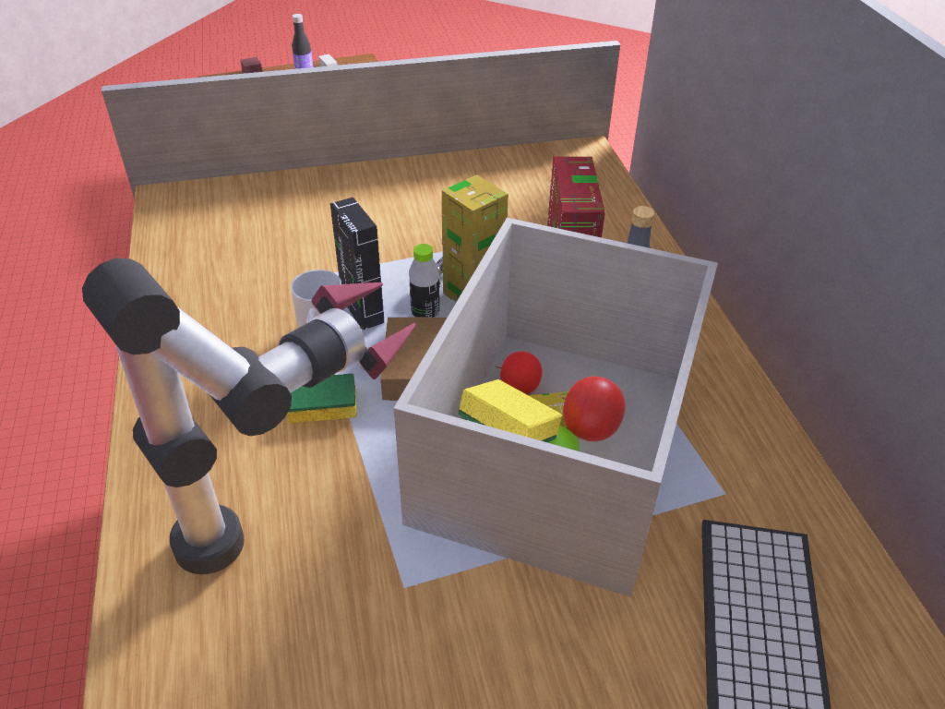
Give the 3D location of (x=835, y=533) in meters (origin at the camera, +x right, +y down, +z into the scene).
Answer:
(0.468, 0.230, 1.106)

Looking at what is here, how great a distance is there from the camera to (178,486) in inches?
36.82

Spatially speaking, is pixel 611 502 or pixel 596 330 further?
pixel 596 330

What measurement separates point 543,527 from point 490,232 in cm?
51.1

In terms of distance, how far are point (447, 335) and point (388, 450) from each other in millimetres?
235

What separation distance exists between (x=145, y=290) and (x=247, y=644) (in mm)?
442

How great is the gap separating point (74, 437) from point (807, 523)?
197.3cm

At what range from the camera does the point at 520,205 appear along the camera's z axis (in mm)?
1650

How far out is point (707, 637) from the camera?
98.4cm

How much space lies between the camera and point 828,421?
1317 millimetres

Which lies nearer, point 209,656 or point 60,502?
point 209,656

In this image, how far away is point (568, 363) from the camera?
132.6cm

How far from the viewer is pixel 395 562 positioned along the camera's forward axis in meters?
1.07

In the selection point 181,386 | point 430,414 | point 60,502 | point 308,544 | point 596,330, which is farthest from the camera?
point 60,502

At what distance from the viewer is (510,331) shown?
135.9 centimetres

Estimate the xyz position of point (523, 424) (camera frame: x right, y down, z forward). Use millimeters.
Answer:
(59, 80, 981)

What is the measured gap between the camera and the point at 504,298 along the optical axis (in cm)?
129.0
